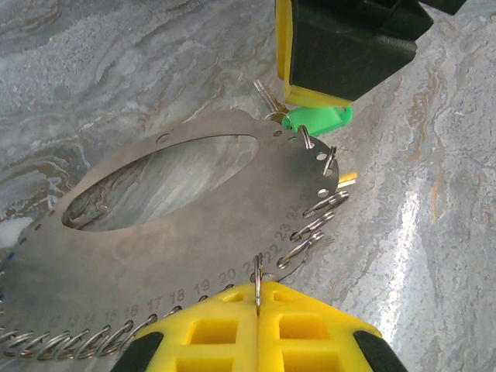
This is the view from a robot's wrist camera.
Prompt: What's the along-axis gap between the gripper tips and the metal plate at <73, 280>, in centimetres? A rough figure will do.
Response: 5cm.

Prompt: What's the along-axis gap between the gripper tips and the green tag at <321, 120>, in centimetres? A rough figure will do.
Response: 13cm.

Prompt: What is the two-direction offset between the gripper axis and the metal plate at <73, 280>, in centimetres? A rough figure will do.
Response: Left: 10cm, down: 4cm.

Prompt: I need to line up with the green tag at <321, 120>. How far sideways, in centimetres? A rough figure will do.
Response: Right: 4cm.

